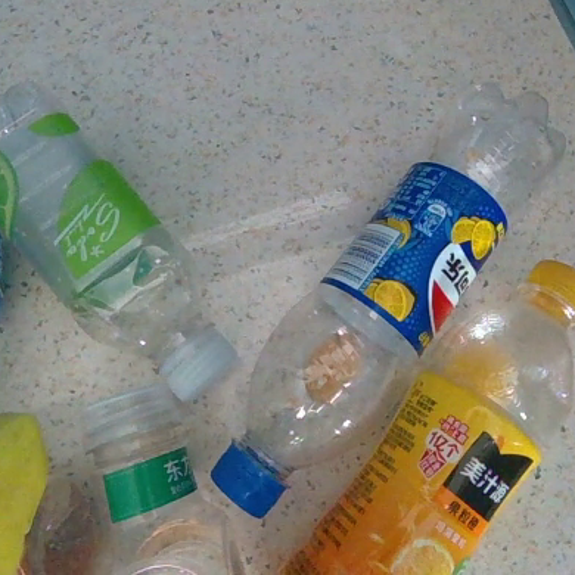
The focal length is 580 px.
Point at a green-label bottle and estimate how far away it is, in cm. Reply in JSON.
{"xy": [87, 230], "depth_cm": 24.2}
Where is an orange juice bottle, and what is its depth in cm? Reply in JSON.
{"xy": [465, 456], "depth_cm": 22.8}
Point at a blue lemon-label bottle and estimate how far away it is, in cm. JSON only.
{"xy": [420, 266], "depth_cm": 25.0}
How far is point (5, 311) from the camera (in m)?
0.288
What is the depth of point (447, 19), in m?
0.357
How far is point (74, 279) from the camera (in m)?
0.239
